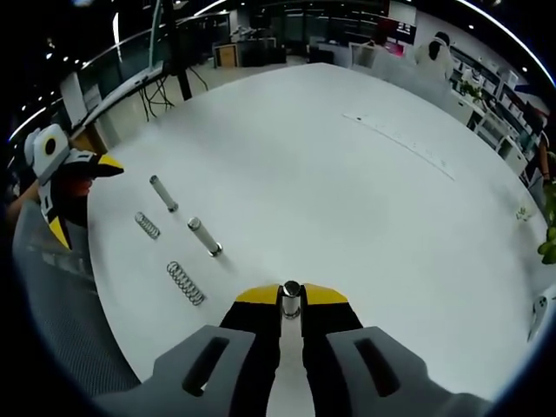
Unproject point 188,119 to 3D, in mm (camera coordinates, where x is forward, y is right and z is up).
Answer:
(388, -249, 224)

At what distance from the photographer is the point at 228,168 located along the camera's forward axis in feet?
0.871

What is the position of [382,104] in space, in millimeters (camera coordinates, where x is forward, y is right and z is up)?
(456, 308, 321)

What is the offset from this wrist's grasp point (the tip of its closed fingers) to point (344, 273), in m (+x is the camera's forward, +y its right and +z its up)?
(0.045, 0.056, -0.006)

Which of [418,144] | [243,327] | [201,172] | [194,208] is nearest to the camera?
[243,327]

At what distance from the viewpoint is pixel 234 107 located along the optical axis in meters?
0.408

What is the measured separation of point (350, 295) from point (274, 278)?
7.7cm

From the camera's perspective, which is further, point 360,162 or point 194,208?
point 360,162

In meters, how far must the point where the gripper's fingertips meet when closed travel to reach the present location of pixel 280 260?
0.057

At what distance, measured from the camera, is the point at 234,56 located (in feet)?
11.658

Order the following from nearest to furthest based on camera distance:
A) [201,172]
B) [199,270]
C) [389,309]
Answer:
[389,309]
[199,270]
[201,172]

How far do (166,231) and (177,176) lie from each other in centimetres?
10.2

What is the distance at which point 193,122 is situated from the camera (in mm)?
373

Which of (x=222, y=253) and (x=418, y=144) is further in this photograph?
(x=418, y=144)

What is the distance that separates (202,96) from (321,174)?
0.509 m

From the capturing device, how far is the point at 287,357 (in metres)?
0.123

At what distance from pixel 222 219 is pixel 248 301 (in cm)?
14.0

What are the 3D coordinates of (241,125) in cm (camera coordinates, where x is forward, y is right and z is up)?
(34.5, -9.0, 16.6)

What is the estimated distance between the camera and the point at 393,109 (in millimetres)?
445

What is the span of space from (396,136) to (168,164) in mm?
469

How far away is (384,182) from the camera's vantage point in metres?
0.248

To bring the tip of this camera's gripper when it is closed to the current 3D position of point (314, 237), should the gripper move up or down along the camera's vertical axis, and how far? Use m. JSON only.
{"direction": "up", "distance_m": 0.028}

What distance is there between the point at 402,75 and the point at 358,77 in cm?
31.2

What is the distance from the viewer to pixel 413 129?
36.9cm

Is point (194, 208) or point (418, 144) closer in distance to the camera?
point (194, 208)

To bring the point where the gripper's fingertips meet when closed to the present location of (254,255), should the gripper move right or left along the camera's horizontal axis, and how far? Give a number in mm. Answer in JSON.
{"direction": "left", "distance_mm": 36}

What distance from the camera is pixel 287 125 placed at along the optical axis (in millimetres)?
340
